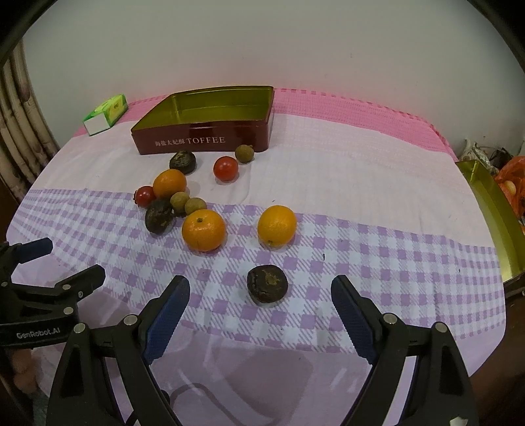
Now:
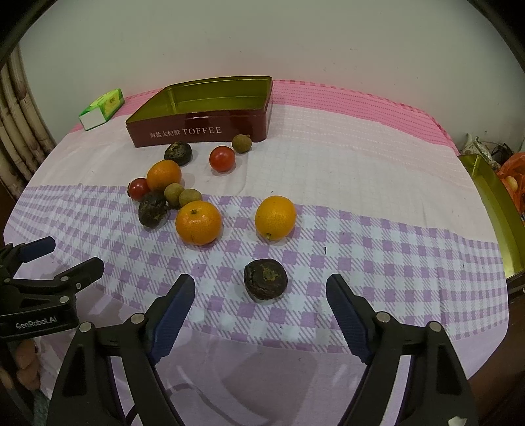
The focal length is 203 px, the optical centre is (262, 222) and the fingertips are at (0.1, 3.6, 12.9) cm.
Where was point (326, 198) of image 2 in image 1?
[327, 205]
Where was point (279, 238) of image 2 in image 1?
[280, 245]
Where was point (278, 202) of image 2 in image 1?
[279, 211]
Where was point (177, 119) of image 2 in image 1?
[182, 129]
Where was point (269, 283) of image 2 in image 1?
[270, 287]
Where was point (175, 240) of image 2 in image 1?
[181, 246]
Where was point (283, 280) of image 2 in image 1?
[284, 284]
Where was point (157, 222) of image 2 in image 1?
[163, 228]
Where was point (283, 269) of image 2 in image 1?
[283, 274]
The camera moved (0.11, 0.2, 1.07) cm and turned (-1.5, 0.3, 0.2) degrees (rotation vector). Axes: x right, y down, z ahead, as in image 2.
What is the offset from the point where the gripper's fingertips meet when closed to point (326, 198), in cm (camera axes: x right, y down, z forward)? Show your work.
Same point in image 1: (327, 205)
Lens distortion: small
With the camera's turn undone = (327, 205) rotated by (1.5, -0.3, -0.2) degrees = (326, 199)
Parallax in y = 199 − 198 = 1 px, too small to triangulate
Depth ≈ 21.3 cm
Right of the camera ≈ 7.1 cm
Down from the camera ≈ -2.7 cm
Offset = (right, down, depth) − fingertips = (7.1, -2.7, 21.3) − (0.1, 3.6, 12.9) = (7.0, -6.3, 8.4) cm
If I closed now, would that point be between the fingertips? no
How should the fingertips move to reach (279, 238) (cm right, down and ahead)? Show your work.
Same point in image 1: (280, 245)
Lens distortion: small
With the camera's turn undone = (280, 245) rotated by (1.5, -0.3, -0.2) degrees = (279, 240)
Parallax in y = 240 − 238 = 2 px, too small to triangulate
Depth ≈ 17.5 cm
Right of the camera = (x − centre x) × depth / focal length = (279 − 262) × 17.5 / 203 = 1.5 cm
Down from the camera = (y − centre y) × depth / focal length = (238 − 222) × 17.5 / 203 = 1.4 cm
Offset = (right, down, depth) − fingertips = (1.5, 1.4, 17.5) − (0.1, 3.6, 12.9) = (1.4, -2.2, 4.6) cm
If I closed now, would that point be between the fingertips? no
